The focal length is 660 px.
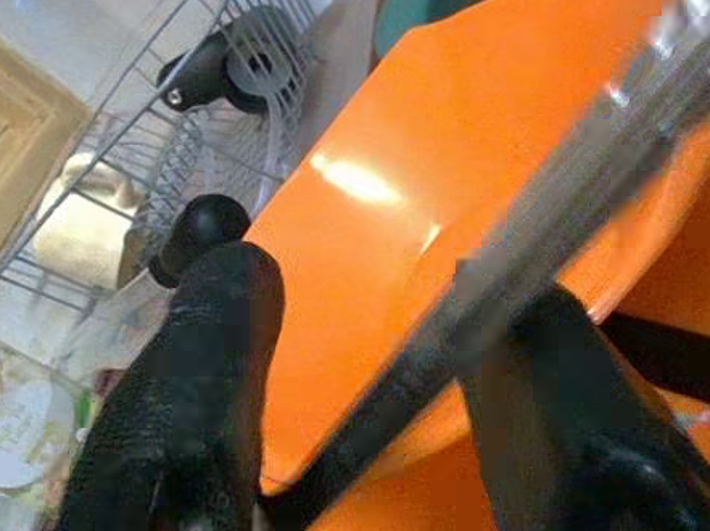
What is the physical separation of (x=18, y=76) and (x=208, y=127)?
0.227 metres

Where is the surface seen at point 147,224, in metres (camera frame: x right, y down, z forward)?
(-0.161, -0.032, 0.493)

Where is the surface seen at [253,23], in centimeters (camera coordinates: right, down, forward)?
(-8.0, -19.2, 49.9)

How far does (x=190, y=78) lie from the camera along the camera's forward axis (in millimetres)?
573

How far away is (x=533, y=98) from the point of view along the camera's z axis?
0.233m

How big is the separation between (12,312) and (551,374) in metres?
0.551

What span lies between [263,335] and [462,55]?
0.203m

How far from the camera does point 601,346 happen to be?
7.3 centimetres

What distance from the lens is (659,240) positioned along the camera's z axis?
0.122 m

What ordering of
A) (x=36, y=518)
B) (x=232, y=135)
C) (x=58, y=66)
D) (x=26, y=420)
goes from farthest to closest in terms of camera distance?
(x=58, y=66) → (x=232, y=135) → (x=36, y=518) → (x=26, y=420)

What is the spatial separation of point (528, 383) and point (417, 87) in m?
0.215

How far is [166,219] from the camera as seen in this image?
0.508 meters

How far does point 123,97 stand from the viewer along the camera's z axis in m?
0.716

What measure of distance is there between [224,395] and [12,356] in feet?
1.208

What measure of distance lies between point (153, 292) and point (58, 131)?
30.1cm

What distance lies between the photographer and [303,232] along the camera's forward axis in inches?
10.85

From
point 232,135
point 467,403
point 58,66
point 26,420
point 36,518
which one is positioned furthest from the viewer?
point 58,66

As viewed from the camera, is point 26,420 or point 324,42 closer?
point 26,420

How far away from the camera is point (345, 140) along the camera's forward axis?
28.4cm

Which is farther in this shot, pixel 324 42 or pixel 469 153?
pixel 324 42

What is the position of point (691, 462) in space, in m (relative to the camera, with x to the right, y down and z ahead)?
(0.031, 0.018, 0.065)

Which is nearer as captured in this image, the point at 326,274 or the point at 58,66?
the point at 326,274

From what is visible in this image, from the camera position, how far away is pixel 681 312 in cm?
18.0
